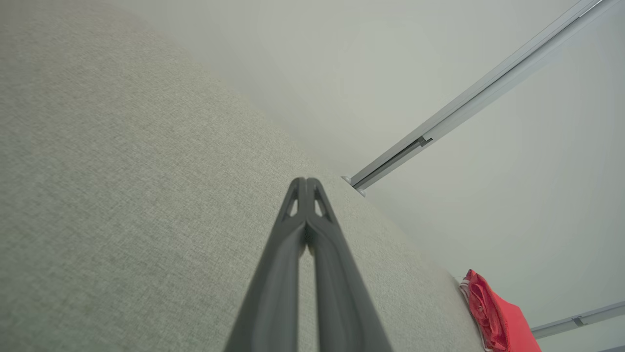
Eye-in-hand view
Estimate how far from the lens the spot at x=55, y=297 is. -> 12.3 cm
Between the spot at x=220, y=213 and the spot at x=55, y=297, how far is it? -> 12.0 cm
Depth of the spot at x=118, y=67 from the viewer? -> 25.9 cm
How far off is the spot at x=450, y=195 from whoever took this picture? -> 77.1 cm
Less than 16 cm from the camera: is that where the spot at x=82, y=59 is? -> no
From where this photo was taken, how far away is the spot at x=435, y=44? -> 57.5 cm
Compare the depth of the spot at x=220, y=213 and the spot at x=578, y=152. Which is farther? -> the spot at x=578, y=152
